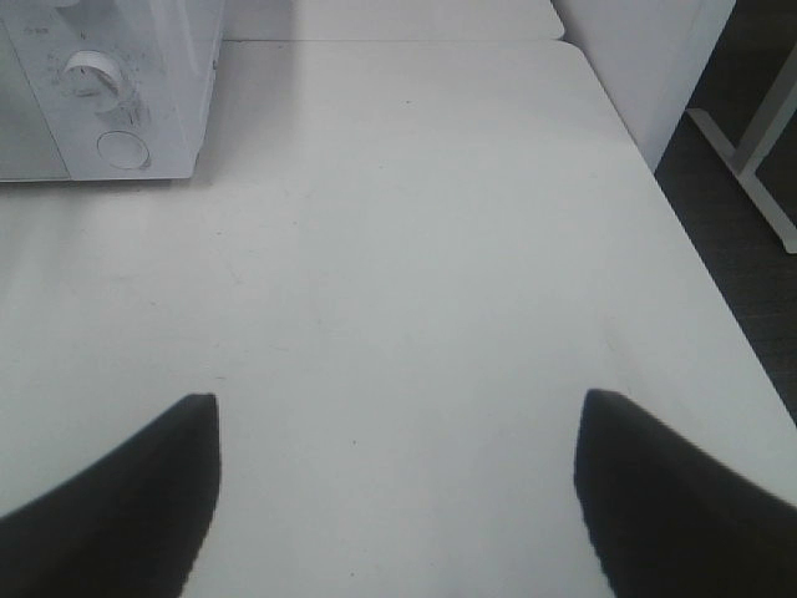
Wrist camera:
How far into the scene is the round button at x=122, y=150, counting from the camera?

About 47.3cm.

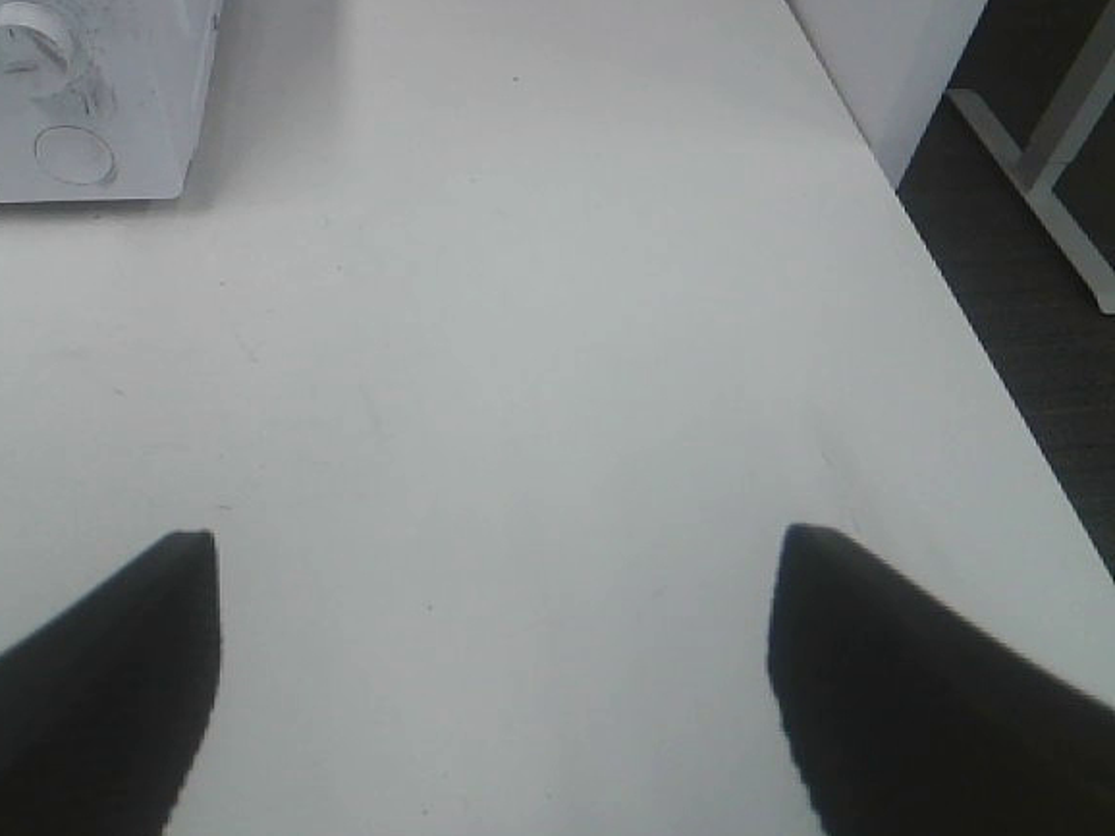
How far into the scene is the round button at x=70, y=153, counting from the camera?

About 47.3cm.

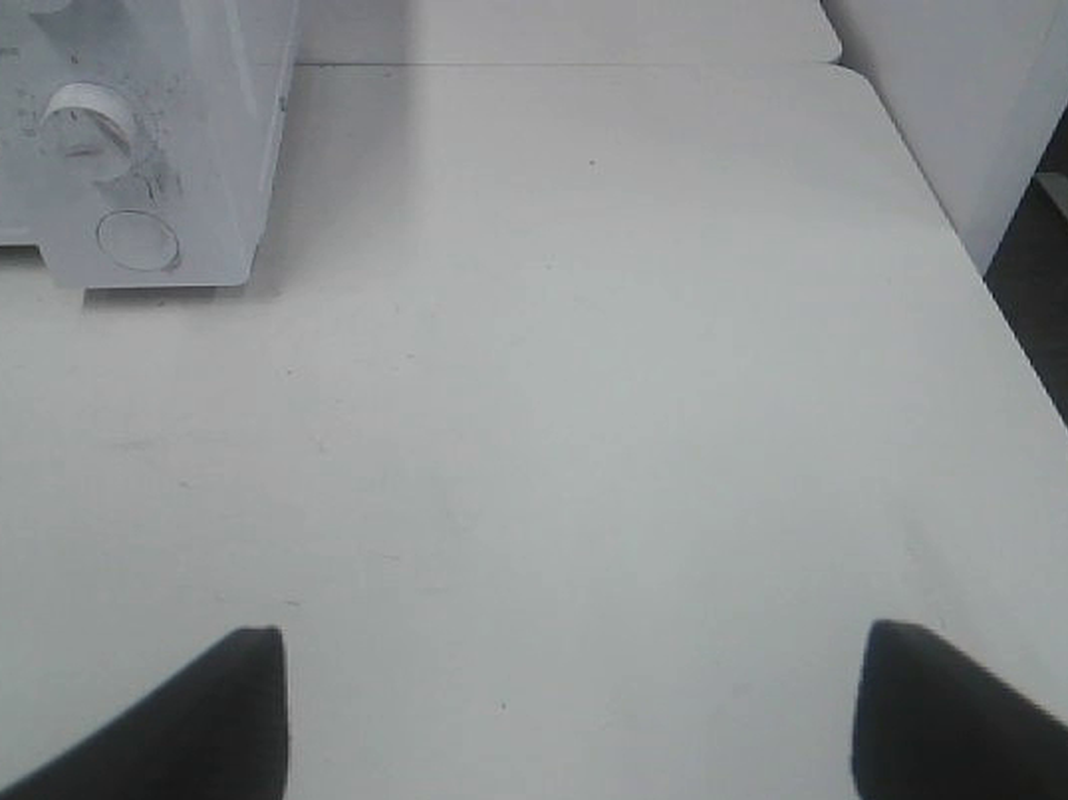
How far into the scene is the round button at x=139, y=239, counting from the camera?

About 47.3cm.

